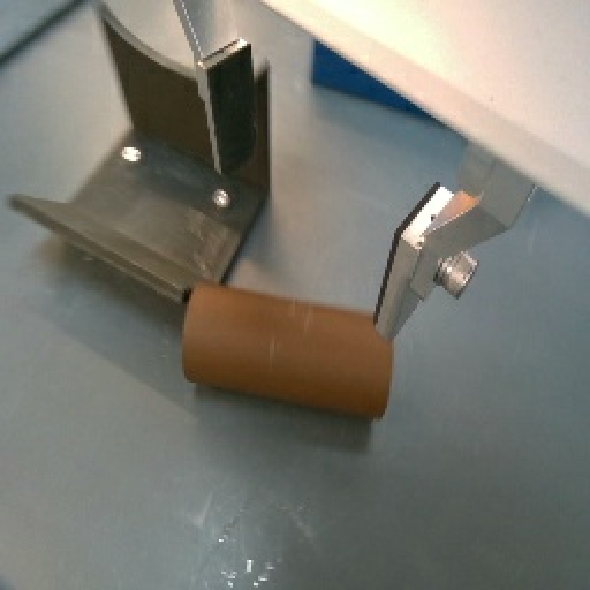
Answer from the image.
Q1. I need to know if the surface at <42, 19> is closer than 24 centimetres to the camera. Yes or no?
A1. No

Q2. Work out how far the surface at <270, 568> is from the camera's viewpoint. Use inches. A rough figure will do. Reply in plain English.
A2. The surface at <270, 568> has a depth from the camera of 6 inches.

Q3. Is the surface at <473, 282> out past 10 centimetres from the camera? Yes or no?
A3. Yes

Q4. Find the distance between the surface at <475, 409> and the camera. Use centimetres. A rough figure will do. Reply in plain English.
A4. Relative to the camera, the surface at <475, 409> sits at a depth of 20 centimetres.

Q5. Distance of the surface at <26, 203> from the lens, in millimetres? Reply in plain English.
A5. The camera sees the surface at <26, 203> at a depth of 203 millimetres.

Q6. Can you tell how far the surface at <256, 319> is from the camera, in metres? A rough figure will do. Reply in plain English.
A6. From the viewpoint of this photo, the surface at <256, 319> is 0.17 metres away.

